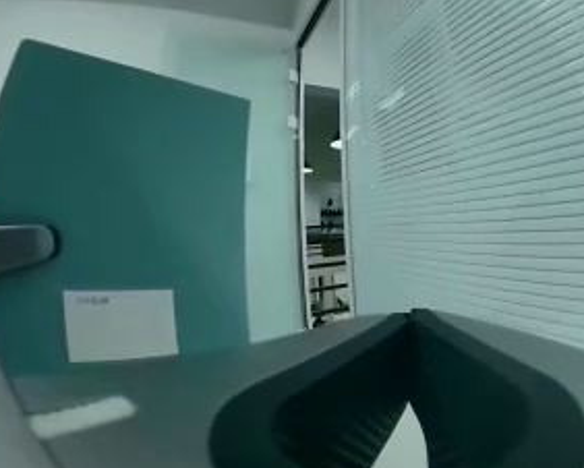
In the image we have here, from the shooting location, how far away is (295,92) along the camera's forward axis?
197.5cm

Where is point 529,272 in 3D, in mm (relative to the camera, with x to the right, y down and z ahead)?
(396, 89, 445)

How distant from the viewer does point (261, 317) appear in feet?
6.510

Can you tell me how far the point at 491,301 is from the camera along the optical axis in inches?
21.23

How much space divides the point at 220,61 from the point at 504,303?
2.026m

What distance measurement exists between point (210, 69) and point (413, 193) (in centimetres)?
165.1

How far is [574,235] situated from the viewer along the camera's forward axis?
0.349 metres

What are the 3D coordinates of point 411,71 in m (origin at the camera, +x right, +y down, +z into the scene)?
(0.310, -0.447, 0.739)

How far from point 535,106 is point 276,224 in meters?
1.681

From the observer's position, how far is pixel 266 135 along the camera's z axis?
6.385 ft

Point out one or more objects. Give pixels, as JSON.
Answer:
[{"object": "folder", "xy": [114, 224]}]

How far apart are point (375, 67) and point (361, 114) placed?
0.182m

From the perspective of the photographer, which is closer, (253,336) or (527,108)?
(527,108)

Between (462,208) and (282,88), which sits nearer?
(462,208)

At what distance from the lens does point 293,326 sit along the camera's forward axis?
79.71 inches

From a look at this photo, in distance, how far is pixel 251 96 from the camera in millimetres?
1918

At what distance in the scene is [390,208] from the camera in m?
0.899

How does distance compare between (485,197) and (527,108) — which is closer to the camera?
(527,108)
